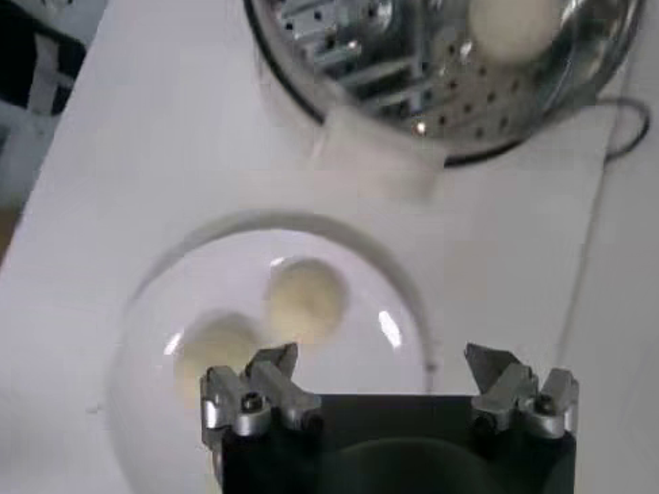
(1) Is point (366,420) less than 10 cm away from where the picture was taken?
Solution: Nope
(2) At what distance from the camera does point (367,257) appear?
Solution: 48.4 cm
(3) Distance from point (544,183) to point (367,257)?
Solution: 23.5 cm
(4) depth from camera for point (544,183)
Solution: 51.2 cm
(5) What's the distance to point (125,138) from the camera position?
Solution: 46.8 cm
